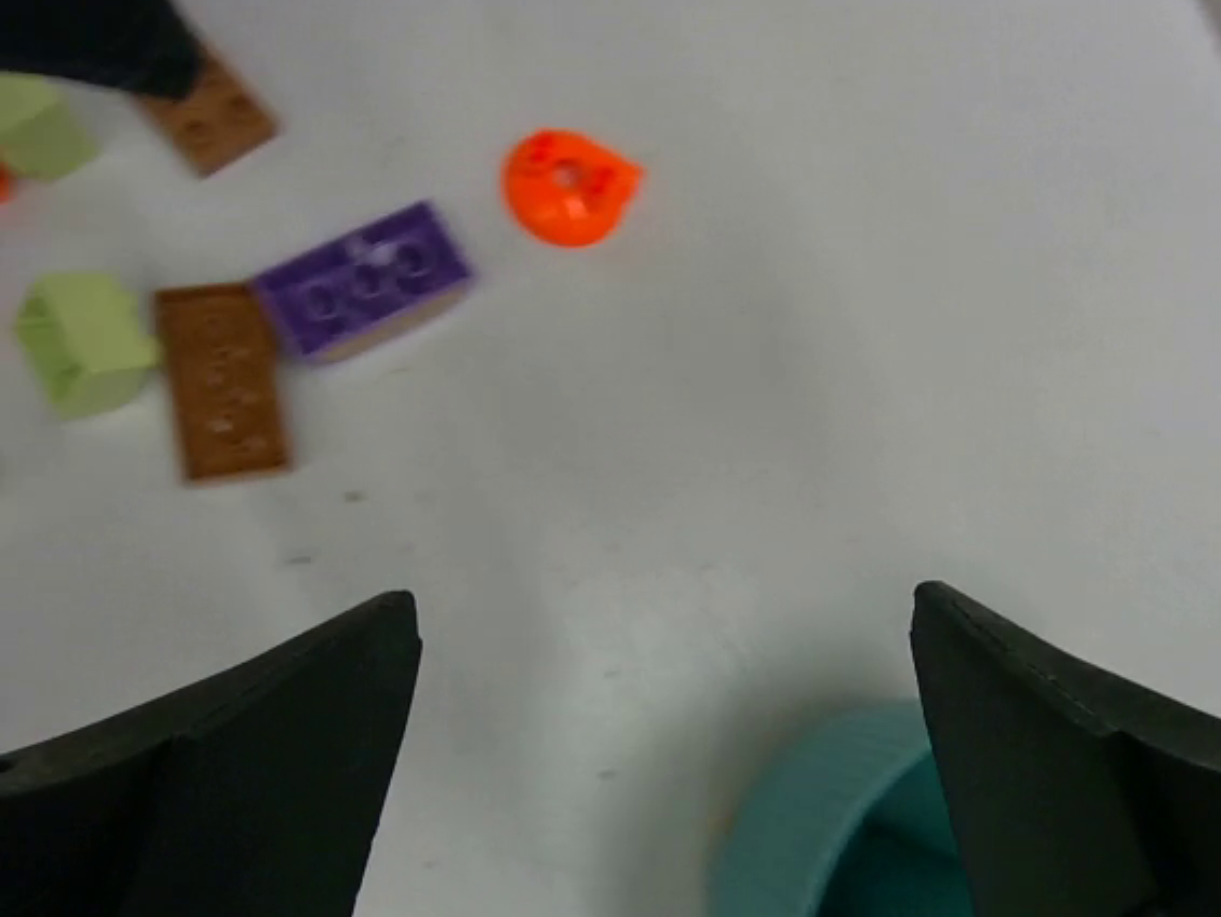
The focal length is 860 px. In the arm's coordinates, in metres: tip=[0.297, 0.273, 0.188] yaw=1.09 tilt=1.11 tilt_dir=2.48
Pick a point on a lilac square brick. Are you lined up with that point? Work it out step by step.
Lilac square brick: pixel (395, 272)
Where the gripper would land if it went straight down: (528, 642)
Error right in the image ≈ -0.050 m
Error up in the image ≈ 0.119 m
Image right, in the arm's axes = (cos(yaw), sin(yaw)) = (cos(1.09), sin(1.09)) = (0.462, 0.887)
Image up, in the arm's axes = (-sin(yaw), cos(yaw)) = (-0.887, 0.462)
Move = error right * image right + error up * image up = -0.050 * (0.462, 0.887) + 0.119 * (-0.887, 0.462) = (-0.129, 0.011) m
Goal = tip + move = (0.297, 0.273) + (-0.129, 0.011) = (0.168, 0.284) m
Distance to move = sqrt((-0.129)^2 + 0.011^2) = 0.129 m
Lined up (within 0.02 m)? 0.129 >= 0.02, so no
